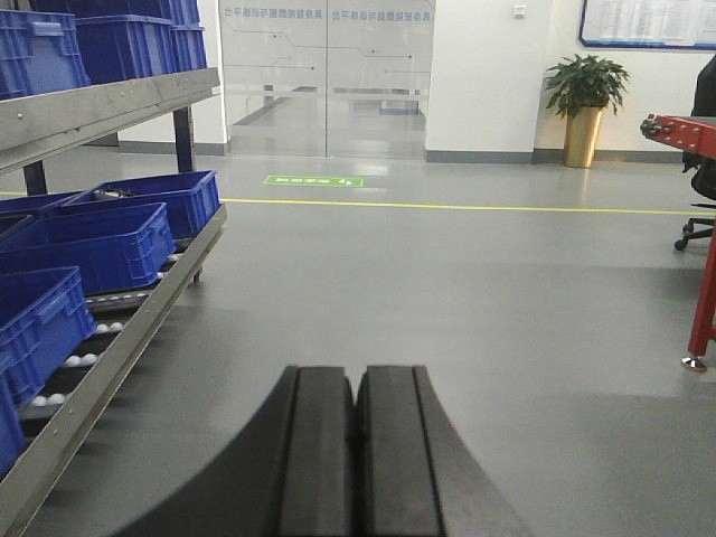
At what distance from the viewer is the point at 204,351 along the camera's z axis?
1.883 metres

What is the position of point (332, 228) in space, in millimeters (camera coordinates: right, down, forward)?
(-89, -88, 3130)

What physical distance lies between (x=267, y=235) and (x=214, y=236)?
0.962 m

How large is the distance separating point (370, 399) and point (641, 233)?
347.6 centimetres

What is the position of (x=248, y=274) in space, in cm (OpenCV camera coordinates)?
(-45.7, 14.1, 250.6)

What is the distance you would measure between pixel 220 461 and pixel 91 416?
3.708 feet

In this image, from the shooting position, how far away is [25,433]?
95.5cm

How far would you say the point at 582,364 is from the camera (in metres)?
1.864

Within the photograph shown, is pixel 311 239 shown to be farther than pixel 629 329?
Yes

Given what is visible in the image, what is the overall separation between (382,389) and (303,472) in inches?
1.00

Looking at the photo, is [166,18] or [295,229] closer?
[166,18]

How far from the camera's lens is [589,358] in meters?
1.895

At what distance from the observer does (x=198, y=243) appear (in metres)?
1.848

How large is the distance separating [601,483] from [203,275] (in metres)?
1.765

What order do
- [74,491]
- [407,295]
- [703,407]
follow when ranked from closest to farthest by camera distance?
[74,491], [703,407], [407,295]

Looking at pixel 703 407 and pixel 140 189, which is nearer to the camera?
pixel 703 407

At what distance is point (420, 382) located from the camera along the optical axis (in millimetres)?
113

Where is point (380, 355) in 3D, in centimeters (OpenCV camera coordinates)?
(11.3, 38.5, 189.1)

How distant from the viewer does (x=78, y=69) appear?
1.185 meters

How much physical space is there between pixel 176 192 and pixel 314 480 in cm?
186.9

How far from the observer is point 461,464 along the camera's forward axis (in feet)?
0.292

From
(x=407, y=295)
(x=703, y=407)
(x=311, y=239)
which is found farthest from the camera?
(x=311, y=239)

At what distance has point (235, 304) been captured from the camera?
7.294 feet
